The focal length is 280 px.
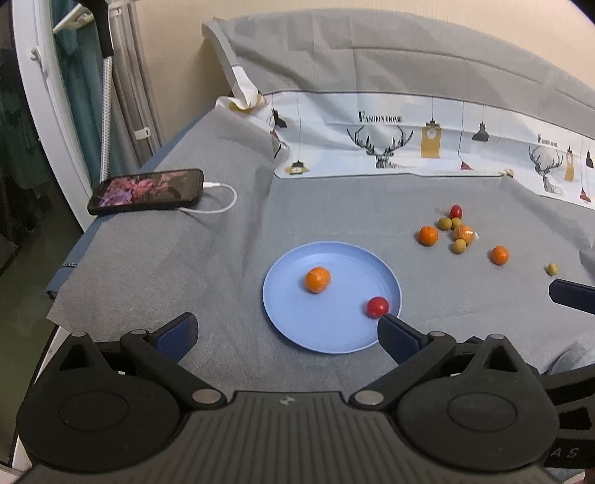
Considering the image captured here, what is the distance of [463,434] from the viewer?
0.132 feet

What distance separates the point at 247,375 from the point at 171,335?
0.664 feet

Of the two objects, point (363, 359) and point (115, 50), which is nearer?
point (363, 359)

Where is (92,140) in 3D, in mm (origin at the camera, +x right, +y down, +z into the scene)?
(-643, -349, 679)

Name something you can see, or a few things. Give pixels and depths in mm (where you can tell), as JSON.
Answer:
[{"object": "printed white cloth", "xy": [427, 141], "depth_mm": 676}, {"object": "orange mandarin", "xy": [318, 280], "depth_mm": 390}, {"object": "phone", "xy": [146, 190], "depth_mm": 322}, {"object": "lone green fruit", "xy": [552, 268]}, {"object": "white charging cable", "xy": [212, 185]}, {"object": "blue plate", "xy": [297, 328], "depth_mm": 359}]

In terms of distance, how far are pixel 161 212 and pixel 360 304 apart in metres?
0.298

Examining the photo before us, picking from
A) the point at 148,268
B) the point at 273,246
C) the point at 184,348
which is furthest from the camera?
the point at 273,246

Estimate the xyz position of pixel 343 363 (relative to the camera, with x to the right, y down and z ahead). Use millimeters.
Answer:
(68, 147, 328)

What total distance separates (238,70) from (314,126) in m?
0.258

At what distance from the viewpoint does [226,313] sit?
31.8cm

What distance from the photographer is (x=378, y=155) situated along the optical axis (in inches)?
27.94

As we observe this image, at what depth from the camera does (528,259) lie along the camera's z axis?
1.383ft

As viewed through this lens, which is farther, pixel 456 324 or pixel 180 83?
pixel 180 83

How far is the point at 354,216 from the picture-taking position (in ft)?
1.791

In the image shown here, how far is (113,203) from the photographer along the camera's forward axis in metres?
0.299

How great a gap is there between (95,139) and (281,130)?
611 mm

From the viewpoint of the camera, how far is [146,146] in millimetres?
746

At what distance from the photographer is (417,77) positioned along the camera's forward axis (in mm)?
577
